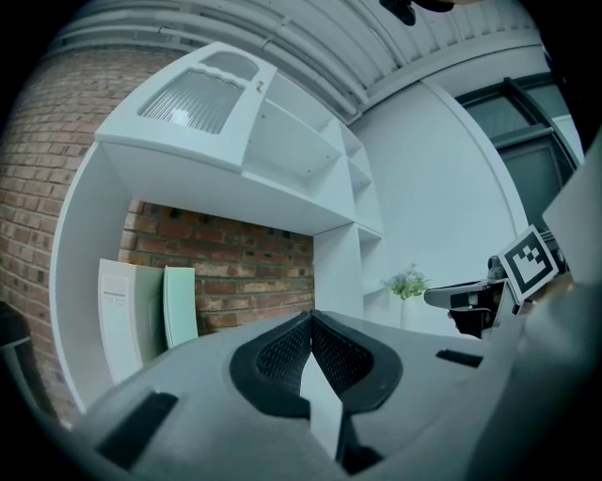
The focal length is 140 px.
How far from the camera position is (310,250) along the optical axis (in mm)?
746

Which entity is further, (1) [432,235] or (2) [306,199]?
(1) [432,235]

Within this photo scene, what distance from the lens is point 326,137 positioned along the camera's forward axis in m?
0.665

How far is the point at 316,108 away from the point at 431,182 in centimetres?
80.2

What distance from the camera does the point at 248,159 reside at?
20.75 inches

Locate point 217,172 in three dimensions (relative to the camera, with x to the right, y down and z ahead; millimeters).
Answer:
(-167, -129, 230)

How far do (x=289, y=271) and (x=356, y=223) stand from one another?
35.6 centimetres

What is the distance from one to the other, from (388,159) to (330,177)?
2.216 feet

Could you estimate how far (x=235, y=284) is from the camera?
18.67 inches

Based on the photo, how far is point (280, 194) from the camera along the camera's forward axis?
324mm

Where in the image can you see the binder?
(118, 314)

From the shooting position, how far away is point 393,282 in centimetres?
54.0

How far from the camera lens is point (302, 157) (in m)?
0.583

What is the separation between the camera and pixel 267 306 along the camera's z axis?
1.747 feet

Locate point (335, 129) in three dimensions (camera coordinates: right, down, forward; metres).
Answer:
(0.155, -0.590, 0.633)

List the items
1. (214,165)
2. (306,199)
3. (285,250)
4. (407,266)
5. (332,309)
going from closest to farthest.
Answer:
(214,165), (306,199), (332,309), (285,250), (407,266)

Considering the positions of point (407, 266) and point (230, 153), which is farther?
point (407, 266)

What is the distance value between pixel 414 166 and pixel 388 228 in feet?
1.554
